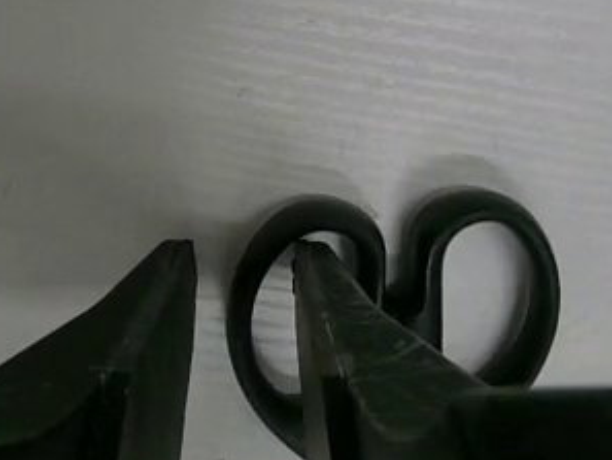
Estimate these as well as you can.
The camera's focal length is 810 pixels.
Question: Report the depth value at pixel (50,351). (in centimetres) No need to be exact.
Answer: Pixel (50,351) sits about 9 cm away.

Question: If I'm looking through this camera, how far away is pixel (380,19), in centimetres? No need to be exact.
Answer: Estimated at 14 cm.

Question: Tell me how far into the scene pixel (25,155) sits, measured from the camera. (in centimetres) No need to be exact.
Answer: 14 cm.

